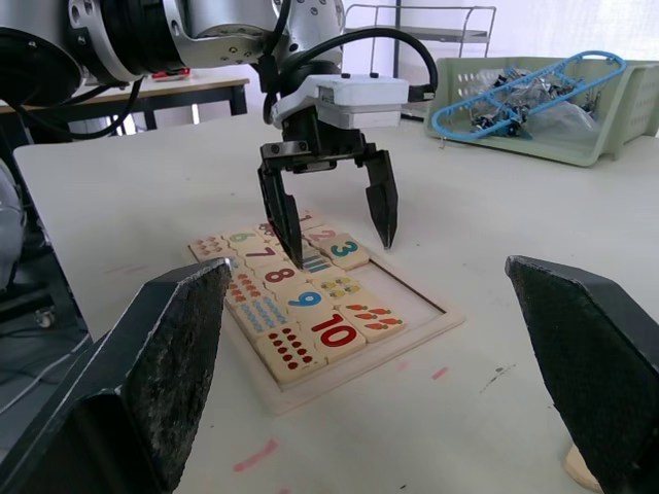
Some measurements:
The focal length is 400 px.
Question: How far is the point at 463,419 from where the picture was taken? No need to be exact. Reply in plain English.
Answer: In this image, the depth of the point at 463,419 is roughly 0.18 m.

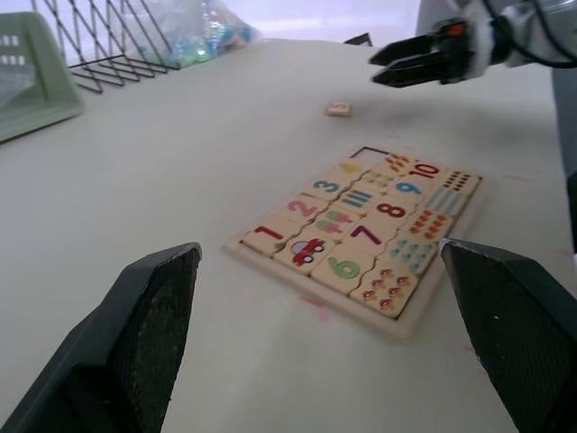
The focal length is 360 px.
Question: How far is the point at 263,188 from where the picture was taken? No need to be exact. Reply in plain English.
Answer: In this image, the depth of the point at 263,188 is roughly 0.30 m.

